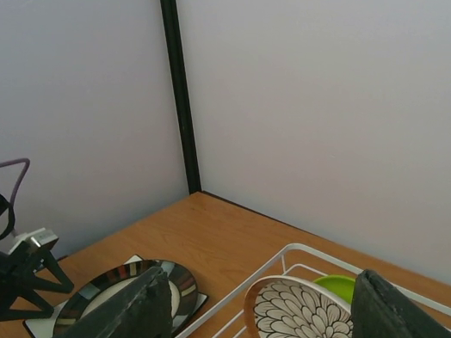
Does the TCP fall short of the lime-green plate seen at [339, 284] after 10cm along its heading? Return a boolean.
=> true
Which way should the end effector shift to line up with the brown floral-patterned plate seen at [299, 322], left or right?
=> It's right for the brown floral-patterned plate seen at [299, 322].
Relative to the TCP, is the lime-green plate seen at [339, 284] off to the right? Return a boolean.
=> true
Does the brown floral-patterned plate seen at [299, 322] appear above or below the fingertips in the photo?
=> In the photo, the brown floral-patterned plate seen at [299, 322] is below the fingertips.
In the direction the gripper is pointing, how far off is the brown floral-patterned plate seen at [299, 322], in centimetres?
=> 19.6cm more.
